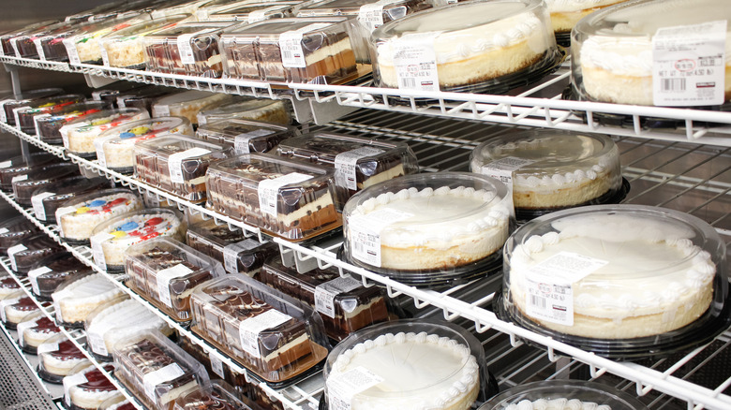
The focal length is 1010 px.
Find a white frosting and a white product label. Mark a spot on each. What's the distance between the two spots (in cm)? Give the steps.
White frosting: at (630, 267), depth ~ 139.8 cm
White product label: at (689, 65), depth ~ 119.9 cm
Gap in the image plane ~ 25.3 cm
Depth gap = 139.8 - 119.9 = 19.9 cm
Total distance = sqrt(gap in the image plane**2 + depth gap**2) = sqrt(25.3**2 + 19.9**2) = 32.2 cm
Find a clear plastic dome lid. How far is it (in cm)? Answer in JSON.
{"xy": [614, 274], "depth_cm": 136.4}
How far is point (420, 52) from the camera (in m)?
1.52
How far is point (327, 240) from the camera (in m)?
1.96
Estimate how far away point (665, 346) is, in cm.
133.3
